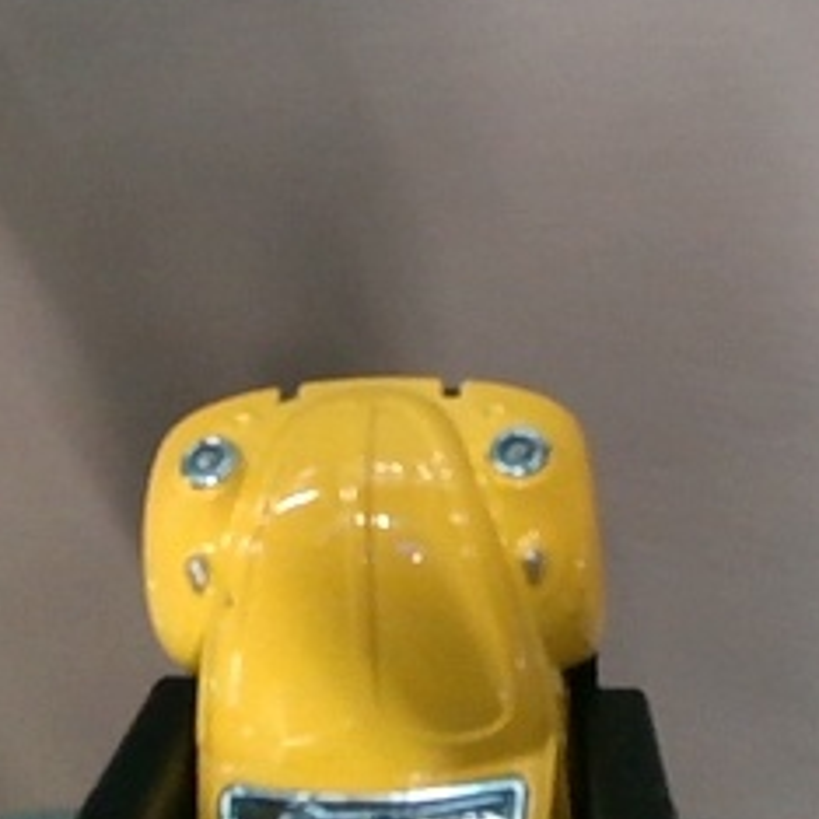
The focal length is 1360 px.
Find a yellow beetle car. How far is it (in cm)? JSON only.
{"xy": [376, 572], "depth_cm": 12.9}
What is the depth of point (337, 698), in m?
0.127
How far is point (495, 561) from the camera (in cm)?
13.3
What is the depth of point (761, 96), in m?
0.207
